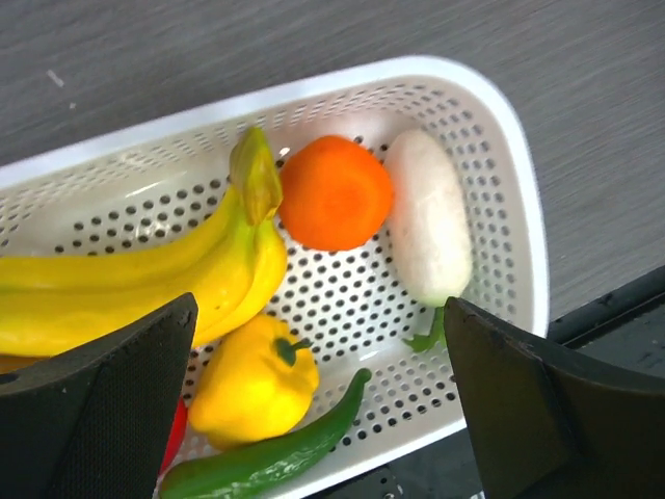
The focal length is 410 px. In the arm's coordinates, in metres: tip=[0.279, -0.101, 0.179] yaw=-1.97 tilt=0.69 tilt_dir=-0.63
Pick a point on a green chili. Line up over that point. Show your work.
Green chili: at (271, 456)
Where the gripper would land: (289, 240)
Error right in the image ≈ -0.017 m
Error up in the image ≈ -0.134 m
Image right, in the arm's axes = (cos(yaw), sin(yaw)) = (cos(-1.97), sin(-1.97)) = (-0.389, -0.921)
Image up, in the arm's axes = (-sin(yaw), cos(yaw)) = (0.921, -0.389)
Move = error right × image right + error up × image up = -0.017 × (-0.389, -0.921) + (-0.134) × (0.921, -0.389) = (-0.117, 0.068) m
Target = tip + move = (0.279, -0.101) + (-0.117, 0.068) = (0.162, -0.033) m
Distance to move = √((-0.117)² + 0.068²) = 0.135 m
Lined up before the move (within 0.02 m)? 0.135 ≥ 0.02, so no
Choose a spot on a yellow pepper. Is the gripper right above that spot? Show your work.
Yellow pepper: at (248, 381)
Where the gripper would land: (289, 240)
Error right in the image ≈ -0.030 m
Error up in the image ≈ -0.083 m
Image right, in the arm's axes = (cos(yaw), sin(yaw)) = (cos(-1.97), sin(-1.97)) = (-0.389, -0.921)
Image up, in the arm's axes = (-sin(yaw), cos(yaw)) = (0.921, -0.389)
Move = error right × image right + error up × image up = -0.030 × (-0.389, -0.921) + (-0.083) × (0.921, -0.389) = (-0.065, 0.060) m
Target = tip + move = (0.279, -0.101) + (-0.065, 0.060) = (0.214, -0.041) m
Distance to move = √((-0.065)² + 0.060²) = 0.088 m
Lined up (within 0.02 m)? 0.088 ≥ 0.02, so no
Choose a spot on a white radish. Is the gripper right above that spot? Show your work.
White radish: at (429, 218)
Where the gripper would land: (289, 240)
Error right in the image ≈ 0.091 m
Error up in the image ≈ 0.015 m
Image right, in the arm's axes = (cos(yaw), sin(yaw)) = (cos(-1.97), sin(-1.97)) = (-0.389, -0.921)
Image up, in the arm's axes = (-sin(yaw), cos(yaw)) = (0.921, -0.389)
Move = error right × image right + error up × image up = 0.091 × (-0.389, -0.921) + 0.015 × (0.921, -0.389) = (-0.022, -0.090) m
Target = tip + move = (0.279, -0.101) + (-0.022, -0.090) = (0.257, -0.191) m
Distance to move = √((-0.022)² + (-0.090)²) = 0.093 m
Lined up (within 0.02 m)? 0.093 ≥ 0.02, so no
